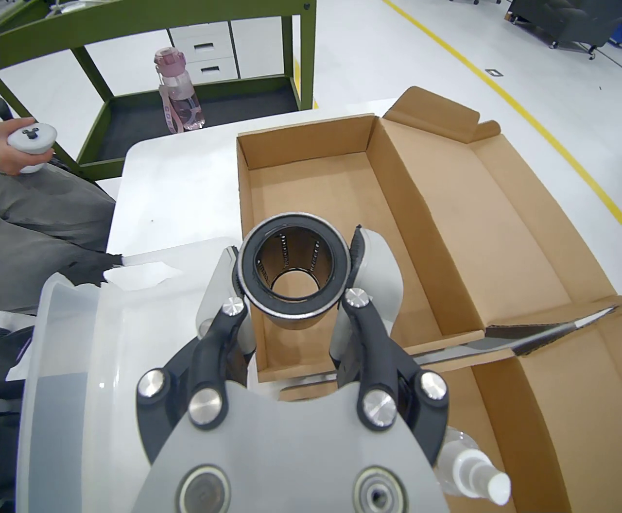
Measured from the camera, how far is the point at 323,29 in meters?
1.99

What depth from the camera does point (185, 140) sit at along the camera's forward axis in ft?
1.43

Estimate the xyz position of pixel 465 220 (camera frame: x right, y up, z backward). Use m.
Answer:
(0.195, 0.033, -0.272)

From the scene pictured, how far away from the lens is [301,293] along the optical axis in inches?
11.39

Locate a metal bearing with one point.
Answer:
[296,319]

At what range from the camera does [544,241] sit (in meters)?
0.32

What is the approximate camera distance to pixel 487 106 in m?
1.44

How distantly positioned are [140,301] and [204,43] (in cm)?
188.3

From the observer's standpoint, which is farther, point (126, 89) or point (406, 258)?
point (126, 89)

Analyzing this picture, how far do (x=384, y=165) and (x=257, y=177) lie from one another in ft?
0.65

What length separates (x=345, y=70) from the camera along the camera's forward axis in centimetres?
164.0

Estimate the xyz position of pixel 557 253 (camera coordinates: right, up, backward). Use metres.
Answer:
(0.362, -0.008, -0.304)

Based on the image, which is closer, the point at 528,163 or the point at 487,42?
the point at 528,163

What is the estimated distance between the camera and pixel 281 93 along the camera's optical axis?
0.79 meters

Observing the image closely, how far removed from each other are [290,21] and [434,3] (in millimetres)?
3202

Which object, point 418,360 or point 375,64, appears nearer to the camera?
point 418,360

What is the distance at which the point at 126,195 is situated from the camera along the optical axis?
1.259 ft

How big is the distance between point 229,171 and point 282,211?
0.426 feet
